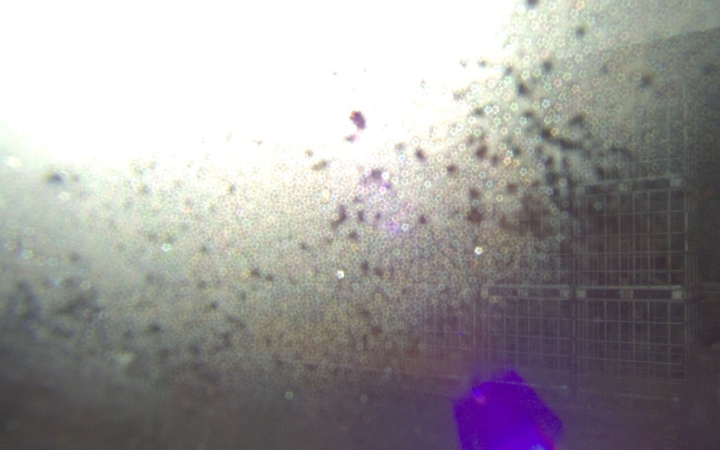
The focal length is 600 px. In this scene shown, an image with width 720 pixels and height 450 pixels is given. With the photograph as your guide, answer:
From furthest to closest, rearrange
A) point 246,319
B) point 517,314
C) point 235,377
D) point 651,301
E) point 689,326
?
1. point 246,319
2. point 235,377
3. point 517,314
4. point 651,301
5. point 689,326

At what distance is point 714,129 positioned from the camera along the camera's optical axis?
1298 centimetres

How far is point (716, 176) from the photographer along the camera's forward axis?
16.3m

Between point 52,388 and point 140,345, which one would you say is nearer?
point 52,388

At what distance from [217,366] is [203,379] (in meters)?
1.03

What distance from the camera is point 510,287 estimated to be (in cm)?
712

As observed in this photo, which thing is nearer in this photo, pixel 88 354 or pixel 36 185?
pixel 88 354

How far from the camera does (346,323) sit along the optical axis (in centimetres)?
876

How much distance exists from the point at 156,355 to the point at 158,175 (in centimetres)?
1198

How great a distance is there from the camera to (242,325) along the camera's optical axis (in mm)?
10803

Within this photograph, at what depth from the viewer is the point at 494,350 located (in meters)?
8.06

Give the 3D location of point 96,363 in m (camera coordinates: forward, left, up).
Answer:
(10.65, 4.45, -2.29)

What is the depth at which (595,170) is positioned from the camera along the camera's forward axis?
6982 millimetres

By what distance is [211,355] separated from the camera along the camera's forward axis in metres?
11.2

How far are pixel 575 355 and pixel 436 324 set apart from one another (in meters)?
2.92

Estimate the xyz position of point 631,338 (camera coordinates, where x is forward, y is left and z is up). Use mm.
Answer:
(7335, -3493, -1399)

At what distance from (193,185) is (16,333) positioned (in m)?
8.73

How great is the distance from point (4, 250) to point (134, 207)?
5.66m

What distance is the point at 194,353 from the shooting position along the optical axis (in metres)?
11.4

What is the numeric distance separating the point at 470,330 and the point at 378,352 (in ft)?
5.38

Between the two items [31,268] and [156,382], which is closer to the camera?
[156,382]

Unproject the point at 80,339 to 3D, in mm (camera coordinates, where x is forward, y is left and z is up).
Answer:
(14245, 6262, -2534)

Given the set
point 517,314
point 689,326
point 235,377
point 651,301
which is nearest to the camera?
point 689,326
